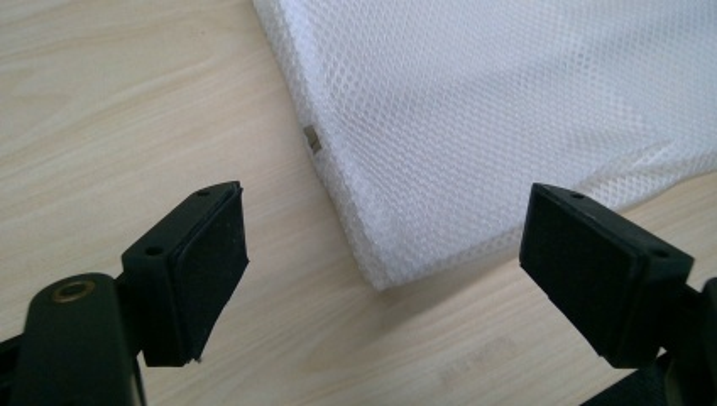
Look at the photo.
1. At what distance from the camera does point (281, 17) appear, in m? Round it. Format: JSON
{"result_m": 0.20}
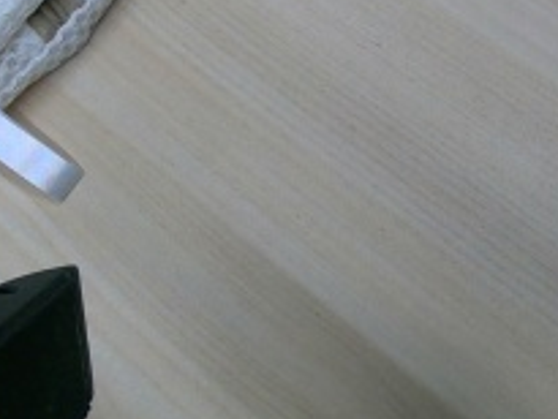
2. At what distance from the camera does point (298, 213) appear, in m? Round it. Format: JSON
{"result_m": 0.15}
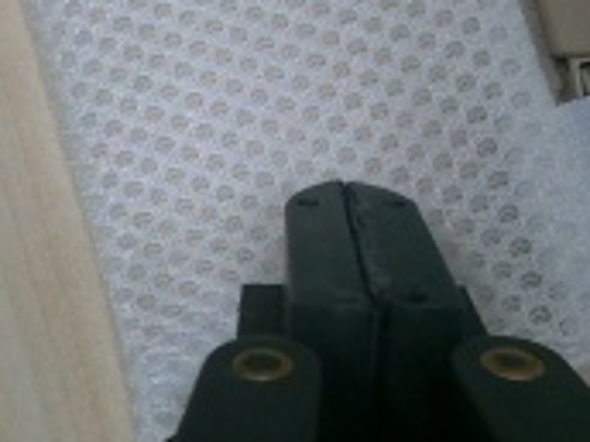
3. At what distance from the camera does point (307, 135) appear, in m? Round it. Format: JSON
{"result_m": 0.11}
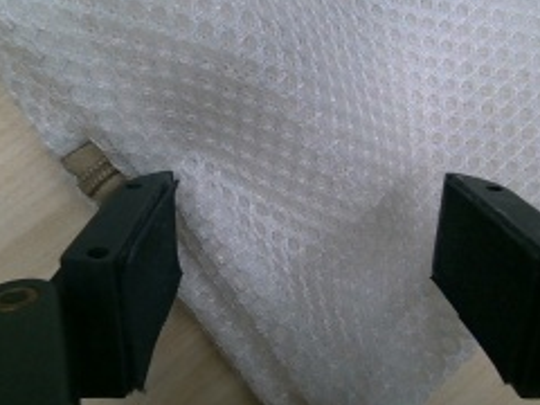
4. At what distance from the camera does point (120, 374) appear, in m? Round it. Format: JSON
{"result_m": 0.07}
